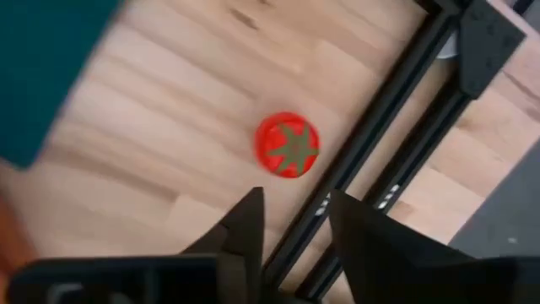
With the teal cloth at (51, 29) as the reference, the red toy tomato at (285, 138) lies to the right in the picture.
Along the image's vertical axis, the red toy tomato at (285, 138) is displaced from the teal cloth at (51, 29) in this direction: down.
